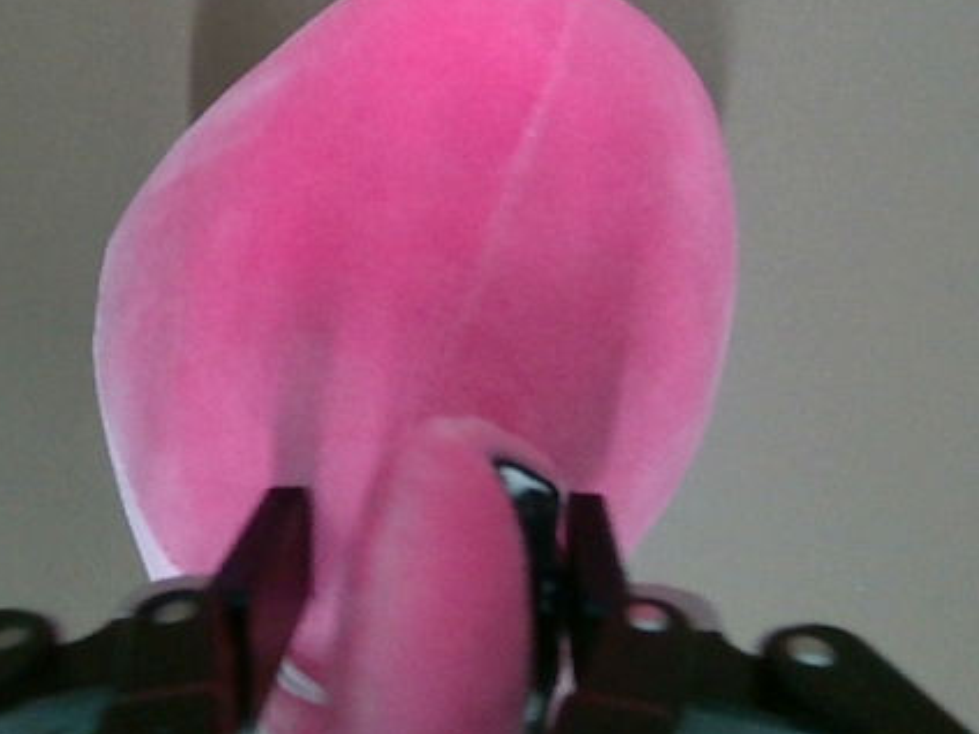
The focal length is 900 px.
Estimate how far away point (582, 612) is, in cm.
12.8
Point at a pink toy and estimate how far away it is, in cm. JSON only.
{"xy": [431, 251], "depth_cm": 15.3}
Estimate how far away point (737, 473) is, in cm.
29.5
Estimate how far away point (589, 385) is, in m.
0.156
